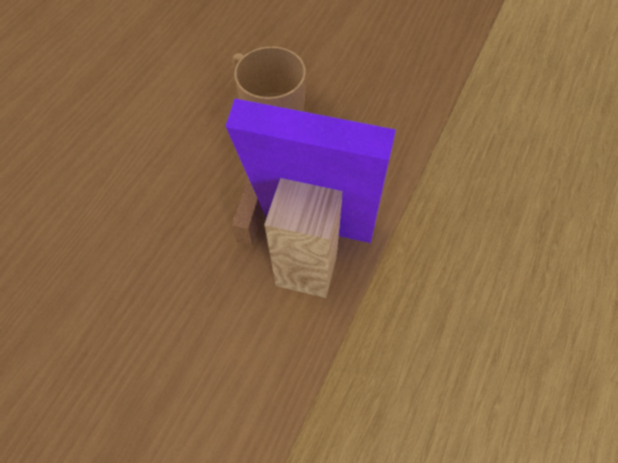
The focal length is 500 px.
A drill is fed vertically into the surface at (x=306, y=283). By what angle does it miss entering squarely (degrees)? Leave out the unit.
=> 90
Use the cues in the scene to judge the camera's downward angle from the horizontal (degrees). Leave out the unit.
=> 62
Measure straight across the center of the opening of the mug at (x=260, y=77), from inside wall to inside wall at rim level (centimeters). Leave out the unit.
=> 8.9
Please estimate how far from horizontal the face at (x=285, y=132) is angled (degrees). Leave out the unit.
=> 12
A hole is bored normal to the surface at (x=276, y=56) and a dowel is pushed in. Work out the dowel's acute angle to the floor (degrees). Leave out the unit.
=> 1
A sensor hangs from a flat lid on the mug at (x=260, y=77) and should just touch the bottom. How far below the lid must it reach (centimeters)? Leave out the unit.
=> 8.0
